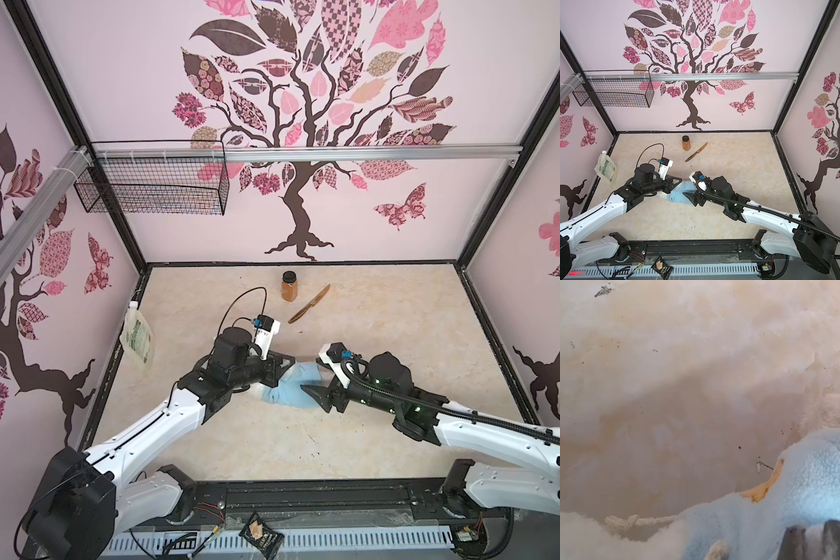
As far as I can tell, point x=621, y=315 is 28.5 cm from the camera.
Point x=819, y=506 and point x=599, y=342 sit about 20.8 cm from each other.
The distance separating point x=666, y=314 and point x=590, y=471 is roughly 12.6 cm.
Between point x=666, y=314 and point x=819, y=506, the one lying at greater depth is point x=666, y=314.
In this image, the depth of point x=599, y=342 is roughly 27.6 cm.
Between point x=610, y=322 and point x=621, y=315, the distance is 1.0 cm.
From where the picture was taken, point x=590, y=471 is about 25.2 cm away.
Ranking point x=610, y=322 and point x=821, y=492 by depth, the farther comes out as point x=610, y=322.
